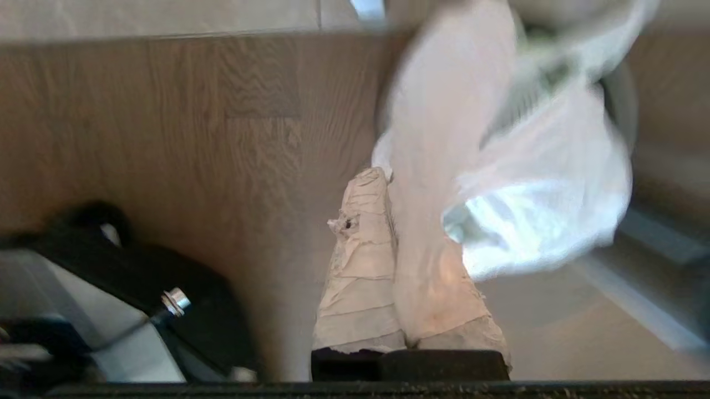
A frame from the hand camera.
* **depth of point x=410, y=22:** 563 mm
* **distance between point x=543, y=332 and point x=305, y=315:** 472 mm
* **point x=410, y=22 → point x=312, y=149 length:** 262 mm
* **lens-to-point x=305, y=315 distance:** 735 mm
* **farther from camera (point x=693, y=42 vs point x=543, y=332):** point x=543, y=332
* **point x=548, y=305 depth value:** 678 mm
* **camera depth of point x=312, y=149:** 636 mm
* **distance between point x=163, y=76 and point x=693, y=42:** 857 mm
